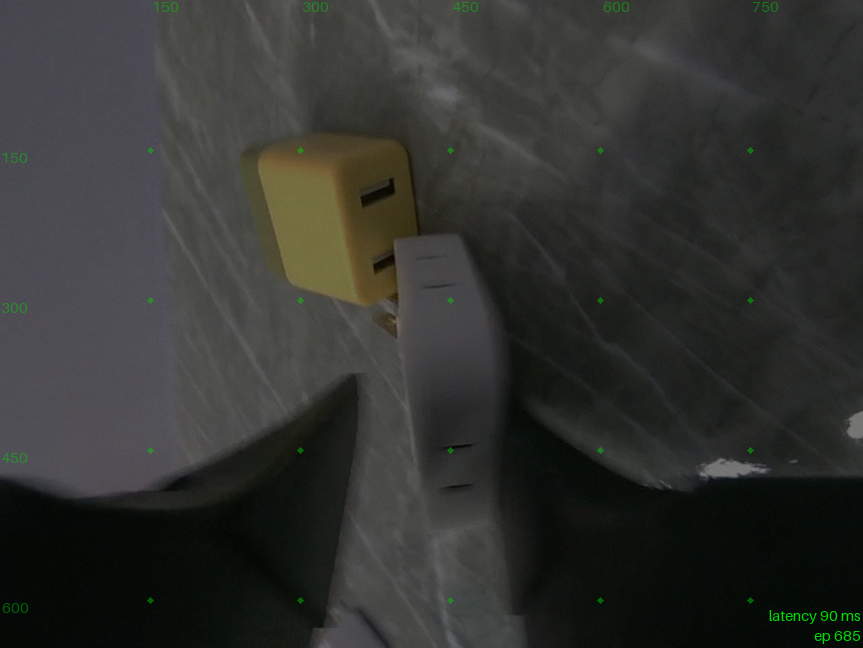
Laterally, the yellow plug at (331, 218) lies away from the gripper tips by 22mm left.
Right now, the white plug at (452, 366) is 42mm from the gripper tips.
